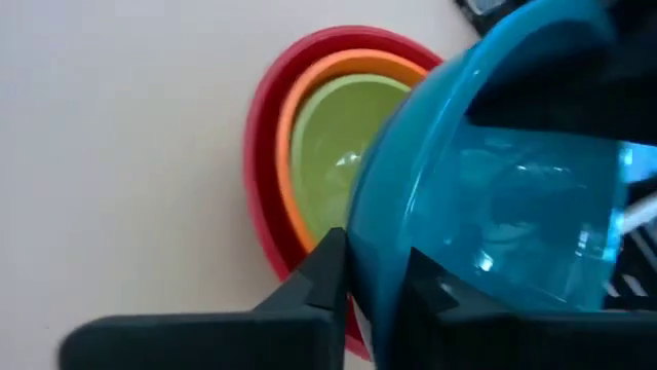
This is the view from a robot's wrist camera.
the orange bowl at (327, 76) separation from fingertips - 7 inches
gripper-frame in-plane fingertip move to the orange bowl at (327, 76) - left by 1 inch / up by 2 inches
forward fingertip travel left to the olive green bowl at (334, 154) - 7 inches
